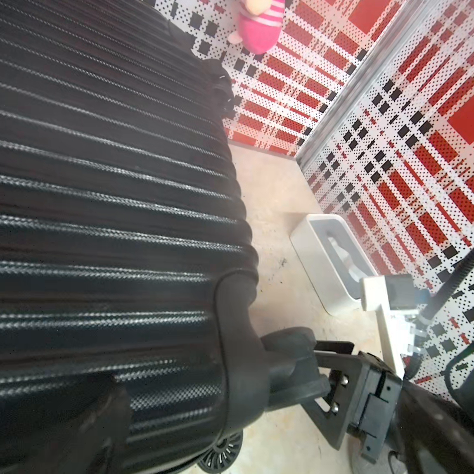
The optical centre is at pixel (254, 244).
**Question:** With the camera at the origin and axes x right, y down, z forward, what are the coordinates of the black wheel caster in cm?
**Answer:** [-4.3, 21.6, 30.0]

